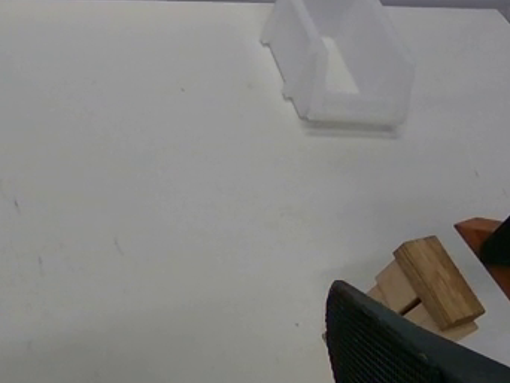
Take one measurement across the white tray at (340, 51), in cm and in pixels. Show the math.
Physical span: about 17.1 cm
Edges: (262, 40), (413, 66)
Span in the image = sqrt((413 - 262)^2 + (66 - 40)^2) = 153 px
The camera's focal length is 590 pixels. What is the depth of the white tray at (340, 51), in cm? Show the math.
Distance = focal length * physical span / span in the image = 590 * 17.1 / 153 = 65.9 cm
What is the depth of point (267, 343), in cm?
46.7
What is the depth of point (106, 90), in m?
0.577
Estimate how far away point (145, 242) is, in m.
0.490
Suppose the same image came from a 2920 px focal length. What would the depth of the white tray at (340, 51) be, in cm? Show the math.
Distance = focal length * physical span / span in the image = 2920 * 17.1 / 153 = 326.4 cm
